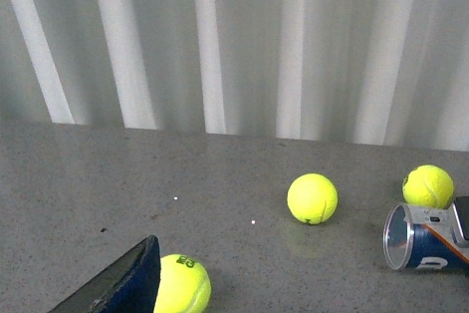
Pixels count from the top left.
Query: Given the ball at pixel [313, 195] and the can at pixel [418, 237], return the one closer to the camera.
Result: Looks like the can.
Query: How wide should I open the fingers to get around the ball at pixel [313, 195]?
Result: 0.065 metres wide.
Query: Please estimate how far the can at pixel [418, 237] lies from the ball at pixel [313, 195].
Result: Somewhere around 0.150 metres.
